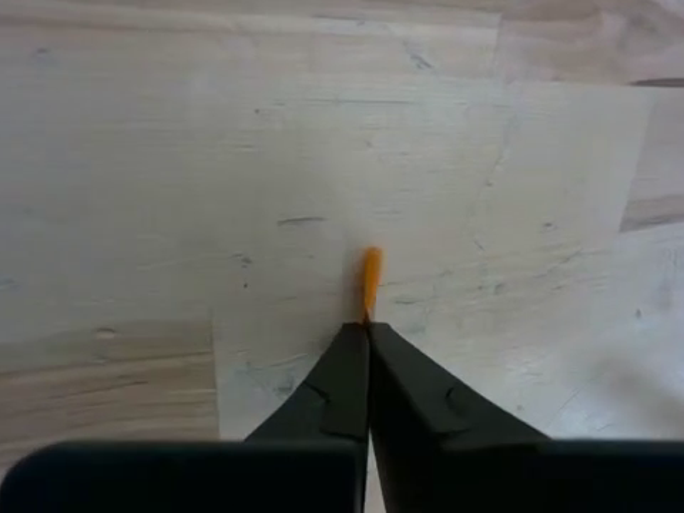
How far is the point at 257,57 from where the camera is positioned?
7.8cm

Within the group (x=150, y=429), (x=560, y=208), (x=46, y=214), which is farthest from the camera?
(x=560, y=208)

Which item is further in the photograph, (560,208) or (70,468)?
(560,208)

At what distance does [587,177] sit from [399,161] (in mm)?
64

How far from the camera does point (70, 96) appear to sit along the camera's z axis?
0.067m

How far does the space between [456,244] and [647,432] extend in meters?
0.172

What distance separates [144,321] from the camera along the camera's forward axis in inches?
3.34

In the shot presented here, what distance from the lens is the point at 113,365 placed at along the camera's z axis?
3.34 inches

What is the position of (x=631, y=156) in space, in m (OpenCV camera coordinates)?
(0.084, -0.029, 0.136)

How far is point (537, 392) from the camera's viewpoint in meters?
0.159

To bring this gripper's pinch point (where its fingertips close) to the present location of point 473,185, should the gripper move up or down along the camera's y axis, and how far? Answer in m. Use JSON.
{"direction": "up", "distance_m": 0.037}

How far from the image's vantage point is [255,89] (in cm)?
8.0

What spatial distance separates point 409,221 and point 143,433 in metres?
0.073

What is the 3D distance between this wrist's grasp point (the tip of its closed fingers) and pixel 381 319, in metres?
0.007

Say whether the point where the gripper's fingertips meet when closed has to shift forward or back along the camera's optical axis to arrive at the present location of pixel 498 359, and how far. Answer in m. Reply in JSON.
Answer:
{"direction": "forward", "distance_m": 0.031}

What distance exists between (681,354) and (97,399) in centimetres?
22.5

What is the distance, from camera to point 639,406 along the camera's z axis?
201mm

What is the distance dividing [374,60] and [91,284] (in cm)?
6.6

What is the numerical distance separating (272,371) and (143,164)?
0.172 feet

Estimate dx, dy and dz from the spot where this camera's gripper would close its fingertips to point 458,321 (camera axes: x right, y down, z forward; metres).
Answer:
(0.026, -0.003, 0.017)

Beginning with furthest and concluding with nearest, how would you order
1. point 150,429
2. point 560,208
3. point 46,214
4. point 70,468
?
point 560,208 > point 150,429 > point 46,214 > point 70,468

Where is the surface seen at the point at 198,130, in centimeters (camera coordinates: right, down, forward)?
(-2.4, -2.1, 7.8)

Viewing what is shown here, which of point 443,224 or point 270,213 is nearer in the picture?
point 270,213

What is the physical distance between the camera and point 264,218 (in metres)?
0.089

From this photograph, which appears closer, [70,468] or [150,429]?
[70,468]

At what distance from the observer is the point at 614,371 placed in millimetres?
179

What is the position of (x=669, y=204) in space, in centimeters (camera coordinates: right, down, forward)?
(10.7, -1.7, 15.5)
